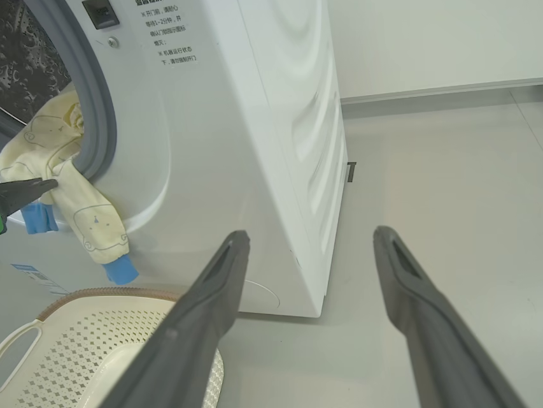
Which sits in front relative to the camera, the washing machine at pixel x=263, y=129 or pixel x=357, y=220? The washing machine at pixel x=263, y=129.
The grey gasket at pixel x=96, y=109 or pixel x=37, y=138: which one is farther away from the camera? Pixel x=37, y=138.
Tell me the distance between the washing machine at pixel x=263, y=129 and the grey gasket at pixel x=96, y=109. Roughly is fine. Spell it out. Seventeen centimetres.
What is the depth value of pixel x=48, y=292? Roughly is fine. Spell it out. Seventy-nine centimetres.
